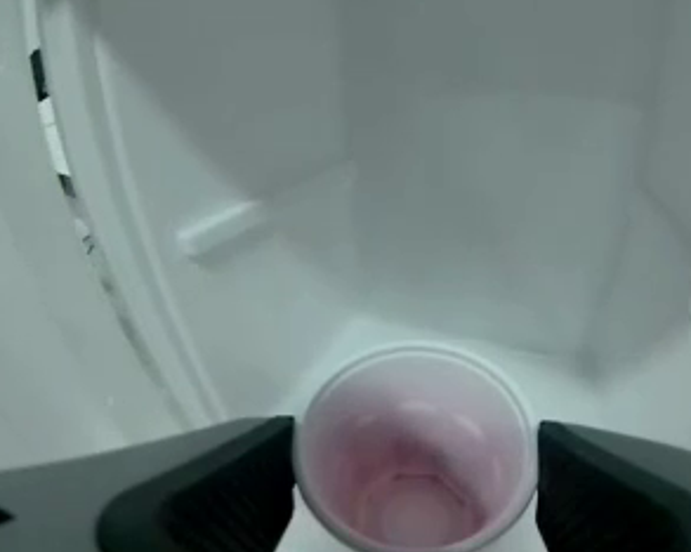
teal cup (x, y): Teal cup not visible
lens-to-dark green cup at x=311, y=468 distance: No dark green cup in view
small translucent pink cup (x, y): x=413, y=461
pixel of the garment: Not in view
